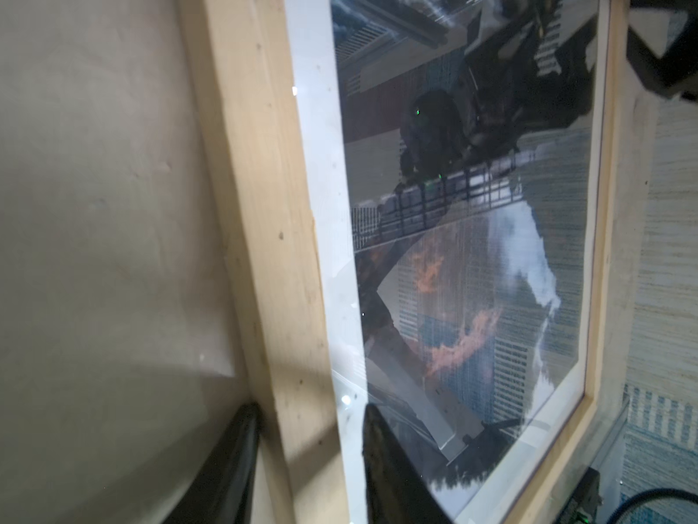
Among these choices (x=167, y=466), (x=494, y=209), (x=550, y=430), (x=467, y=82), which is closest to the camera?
(x=167, y=466)

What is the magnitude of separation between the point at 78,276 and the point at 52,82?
40 millimetres

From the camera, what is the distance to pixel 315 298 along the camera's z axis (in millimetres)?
90

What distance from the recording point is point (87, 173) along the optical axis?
5.9 centimetres

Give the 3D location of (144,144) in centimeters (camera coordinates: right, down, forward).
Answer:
(-5.0, -2.7, 6.5)

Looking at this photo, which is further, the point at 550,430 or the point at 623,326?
the point at 623,326

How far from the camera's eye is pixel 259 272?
0.077 metres

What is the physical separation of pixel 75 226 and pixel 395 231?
0.104 m

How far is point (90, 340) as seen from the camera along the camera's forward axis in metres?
0.064

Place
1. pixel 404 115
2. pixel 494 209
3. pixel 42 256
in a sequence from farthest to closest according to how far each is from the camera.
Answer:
pixel 494 209
pixel 404 115
pixel 42 256

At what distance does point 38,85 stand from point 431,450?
7.95 inches

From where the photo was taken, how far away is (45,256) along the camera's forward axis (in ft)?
0.184

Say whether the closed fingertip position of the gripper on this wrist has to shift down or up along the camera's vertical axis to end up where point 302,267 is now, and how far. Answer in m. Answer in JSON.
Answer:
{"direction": "up", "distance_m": 0.047}

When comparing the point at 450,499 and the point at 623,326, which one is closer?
the point at 450,499

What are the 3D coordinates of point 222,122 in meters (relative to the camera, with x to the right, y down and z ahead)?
(-0.031, -0.032, 0.066)

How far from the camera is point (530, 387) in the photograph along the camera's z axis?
252mm

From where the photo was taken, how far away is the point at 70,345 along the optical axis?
61mm

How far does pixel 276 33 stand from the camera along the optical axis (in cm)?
7.1

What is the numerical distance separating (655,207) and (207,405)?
69.5cm

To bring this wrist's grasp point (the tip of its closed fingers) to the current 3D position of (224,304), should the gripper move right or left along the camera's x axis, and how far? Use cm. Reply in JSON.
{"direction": "left", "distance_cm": 2.4}

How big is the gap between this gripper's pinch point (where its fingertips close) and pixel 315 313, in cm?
3.4

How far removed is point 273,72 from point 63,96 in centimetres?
4.7

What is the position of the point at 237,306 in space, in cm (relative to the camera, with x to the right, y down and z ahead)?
(-3.4, 1.3, 8.6)

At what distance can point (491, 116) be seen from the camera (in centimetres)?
16.5

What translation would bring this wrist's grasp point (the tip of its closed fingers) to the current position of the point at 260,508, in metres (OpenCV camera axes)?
(-0.017, 0.031, 0.006)

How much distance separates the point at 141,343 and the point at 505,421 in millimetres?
241
